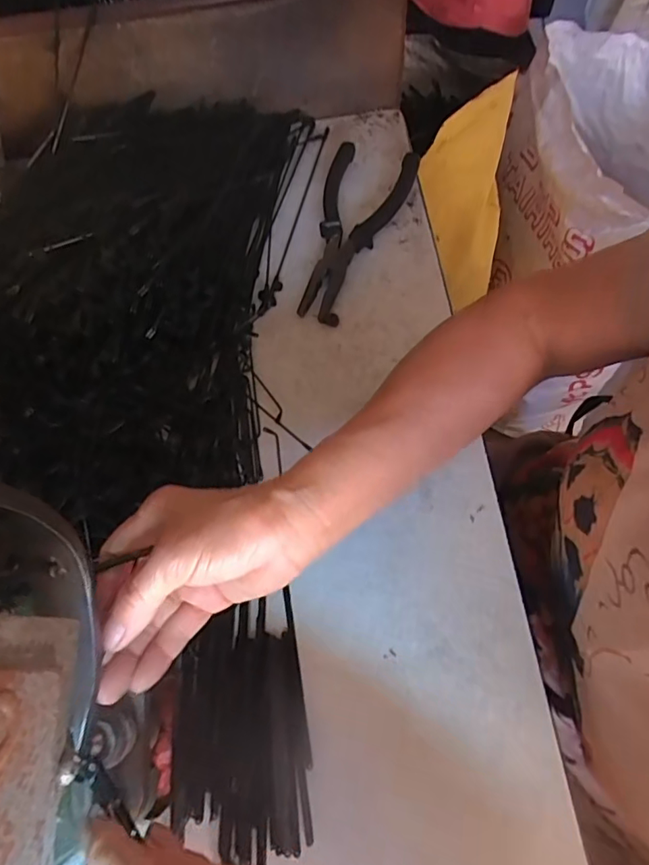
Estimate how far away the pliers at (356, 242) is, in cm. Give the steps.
Opposite edges: (410, 151), (332, 327)
True span across the view ≈ 16.2 cm
Apparent span = √((410 - 332)² + (327 - 151)²) = 193 px
Focal length ≈ 530 px
Distance from the camera = focal length × true span / apparent span = 530 × 16.2 / 193 = 44.5 cm
